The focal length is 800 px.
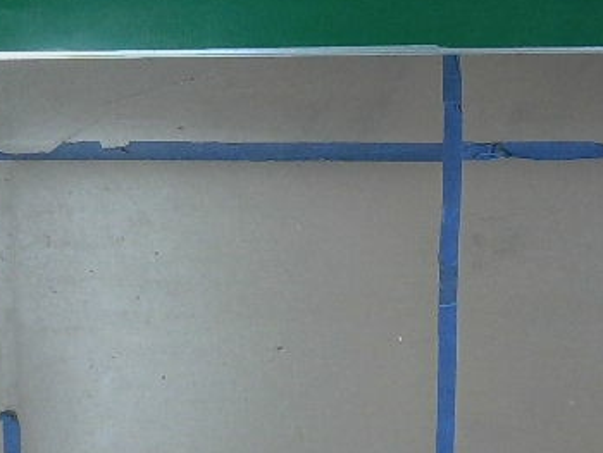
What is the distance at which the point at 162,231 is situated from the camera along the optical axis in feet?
1.456

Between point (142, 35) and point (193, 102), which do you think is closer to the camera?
point (142, 35)

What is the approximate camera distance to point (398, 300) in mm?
440

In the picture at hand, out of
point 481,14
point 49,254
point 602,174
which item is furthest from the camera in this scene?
point 49,254

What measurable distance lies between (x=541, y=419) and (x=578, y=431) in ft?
0.070

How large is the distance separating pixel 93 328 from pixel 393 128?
200 millimetres

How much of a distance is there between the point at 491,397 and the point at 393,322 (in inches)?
2.72

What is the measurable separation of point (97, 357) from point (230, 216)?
0.111 m

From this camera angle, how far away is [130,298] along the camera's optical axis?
45.0cm

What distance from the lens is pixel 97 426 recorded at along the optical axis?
462 millimetres

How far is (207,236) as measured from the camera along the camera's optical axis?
443 mm

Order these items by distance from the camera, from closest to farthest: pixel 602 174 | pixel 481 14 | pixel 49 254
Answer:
pixel 481 14, pixel 602 174, pixel 49 254

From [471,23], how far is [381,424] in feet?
0.746

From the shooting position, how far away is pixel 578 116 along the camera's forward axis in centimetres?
41.9

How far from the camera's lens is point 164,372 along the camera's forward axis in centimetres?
45.5

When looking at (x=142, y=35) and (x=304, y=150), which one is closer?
(x=142, y=35)

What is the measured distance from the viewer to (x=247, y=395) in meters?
0.453

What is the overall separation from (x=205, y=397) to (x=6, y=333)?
0.118 m

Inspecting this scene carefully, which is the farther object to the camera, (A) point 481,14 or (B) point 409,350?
(B) point 409,350

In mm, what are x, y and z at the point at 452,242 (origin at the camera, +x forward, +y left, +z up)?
(433, -82, -8)

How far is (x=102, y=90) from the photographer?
0.435 metres

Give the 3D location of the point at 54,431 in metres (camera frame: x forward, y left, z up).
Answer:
(0.464, 0.141, -0.117)

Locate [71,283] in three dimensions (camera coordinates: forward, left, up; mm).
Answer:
(451, 128, -32)
